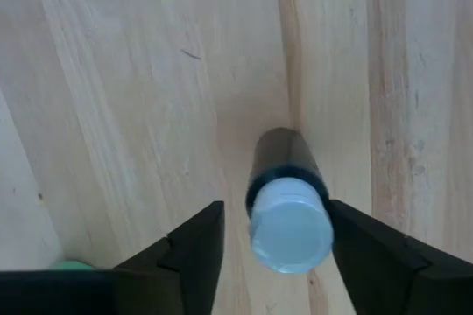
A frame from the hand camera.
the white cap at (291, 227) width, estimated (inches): 1.0
